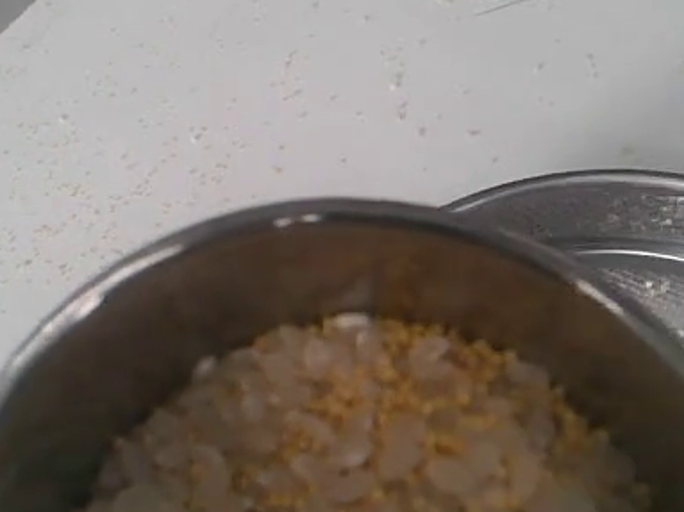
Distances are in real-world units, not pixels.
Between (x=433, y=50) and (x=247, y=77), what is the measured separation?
0.312 feet

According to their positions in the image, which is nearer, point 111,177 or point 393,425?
point 393,425

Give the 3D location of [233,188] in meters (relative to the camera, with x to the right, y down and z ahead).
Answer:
(-0.051, -0.031, 0.405)

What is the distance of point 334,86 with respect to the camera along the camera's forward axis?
0.42 m

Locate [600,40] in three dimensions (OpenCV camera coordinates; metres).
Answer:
(0.111, -0.093, 0.382)

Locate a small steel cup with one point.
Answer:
[200, 302]

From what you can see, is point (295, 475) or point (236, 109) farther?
point (236, 109)

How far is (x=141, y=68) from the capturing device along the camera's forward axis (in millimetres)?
469

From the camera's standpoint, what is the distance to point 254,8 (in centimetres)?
46.4

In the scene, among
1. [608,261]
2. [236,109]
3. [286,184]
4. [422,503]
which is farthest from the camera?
[236,109]

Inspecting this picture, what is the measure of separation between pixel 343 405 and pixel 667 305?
23.5cm

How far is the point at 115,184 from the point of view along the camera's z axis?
0.43 metres

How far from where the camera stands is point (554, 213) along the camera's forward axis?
11.93 inches

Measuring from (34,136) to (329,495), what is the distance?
425 mm

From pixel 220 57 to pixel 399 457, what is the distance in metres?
0.39

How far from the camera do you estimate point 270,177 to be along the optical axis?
0.40 meters

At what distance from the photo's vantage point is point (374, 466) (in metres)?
0.09

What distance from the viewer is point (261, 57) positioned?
44.3 centimetres
